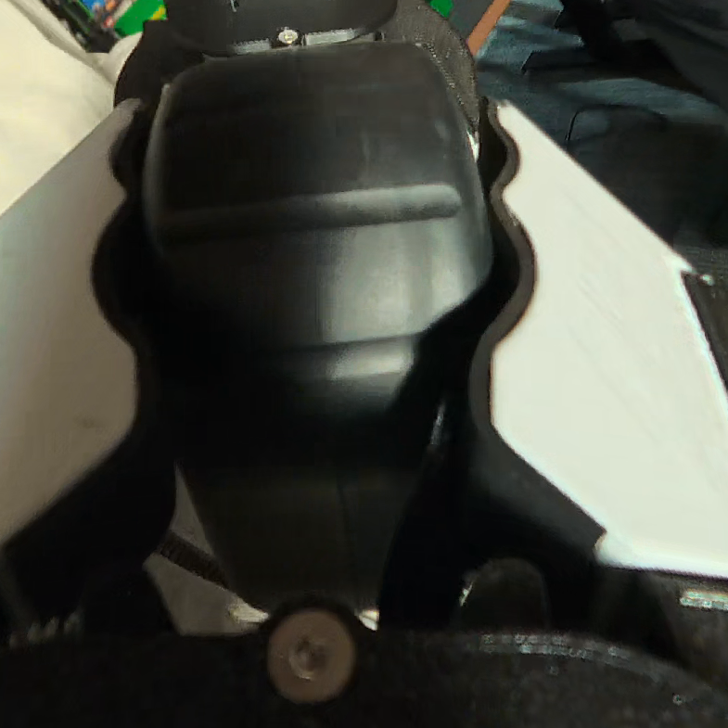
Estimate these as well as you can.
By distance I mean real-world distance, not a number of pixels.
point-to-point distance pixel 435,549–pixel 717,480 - 4.3 cm
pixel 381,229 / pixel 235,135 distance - 2.4 cm
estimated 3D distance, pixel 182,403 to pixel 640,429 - 6.1 cm
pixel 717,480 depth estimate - 7.4 cm
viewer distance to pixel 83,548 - 7.2 cm
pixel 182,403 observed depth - 10.9 cm
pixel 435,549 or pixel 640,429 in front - pixel 640,429
